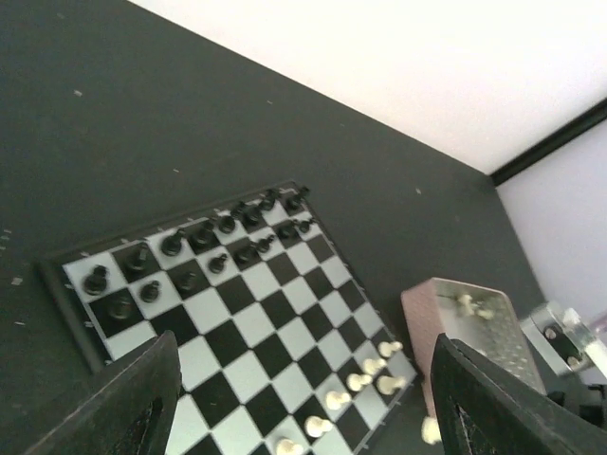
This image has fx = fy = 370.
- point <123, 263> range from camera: 11.7 inches
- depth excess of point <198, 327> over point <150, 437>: 8.9 inches
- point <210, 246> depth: 13.7 inches
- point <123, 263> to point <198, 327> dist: 3.1 inches
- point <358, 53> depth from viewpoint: 23.7 inches
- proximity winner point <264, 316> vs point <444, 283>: point <264, 316>
